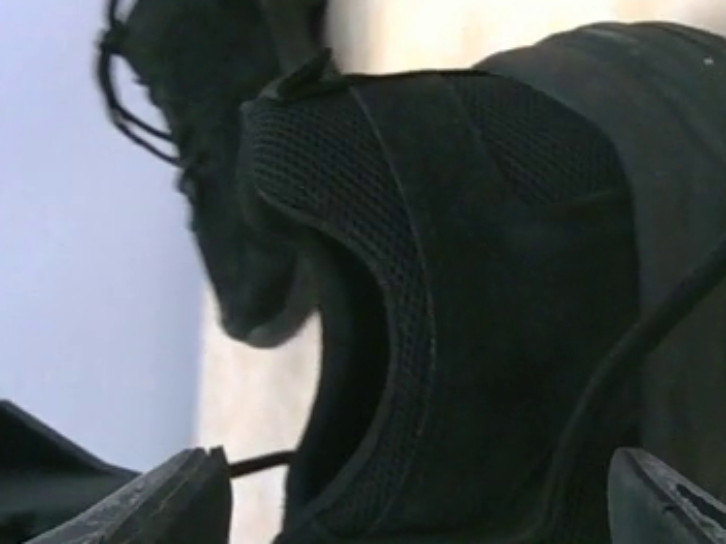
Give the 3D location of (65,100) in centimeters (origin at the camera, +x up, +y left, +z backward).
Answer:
(13.8, 24.0, -76.3)

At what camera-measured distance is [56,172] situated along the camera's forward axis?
768 millimetres

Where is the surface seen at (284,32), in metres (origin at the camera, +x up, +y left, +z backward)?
(0.122, 0.039, -0.475)

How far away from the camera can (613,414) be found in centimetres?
16.3

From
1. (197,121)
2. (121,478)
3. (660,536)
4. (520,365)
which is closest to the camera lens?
(660,536)

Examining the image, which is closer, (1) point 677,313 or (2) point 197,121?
(1) point 677,313

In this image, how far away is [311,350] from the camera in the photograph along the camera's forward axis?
0.502 metres

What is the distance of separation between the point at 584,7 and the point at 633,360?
0.153 meters

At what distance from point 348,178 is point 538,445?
61 millimetres

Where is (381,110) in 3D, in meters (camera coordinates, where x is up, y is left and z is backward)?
(0.030, -0.004, -0.174)

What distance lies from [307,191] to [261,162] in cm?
1.2

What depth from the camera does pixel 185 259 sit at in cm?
81.6

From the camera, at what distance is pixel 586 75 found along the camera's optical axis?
17.9 centimetres

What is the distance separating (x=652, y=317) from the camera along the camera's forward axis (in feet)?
0.536

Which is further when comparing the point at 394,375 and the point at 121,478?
the point at 121,478

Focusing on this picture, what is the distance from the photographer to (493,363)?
0.527ft

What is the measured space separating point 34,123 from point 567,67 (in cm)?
65.5

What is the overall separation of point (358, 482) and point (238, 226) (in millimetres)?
271

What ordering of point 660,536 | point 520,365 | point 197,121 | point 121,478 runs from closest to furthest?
point 660,536, point 520,365, point 121,478, point 197,121

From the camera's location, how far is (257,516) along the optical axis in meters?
0.593

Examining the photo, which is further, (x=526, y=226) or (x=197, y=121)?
(x=197, y=121)

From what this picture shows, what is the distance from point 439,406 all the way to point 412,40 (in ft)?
0.873

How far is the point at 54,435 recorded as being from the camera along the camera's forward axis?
22.1 centimetres
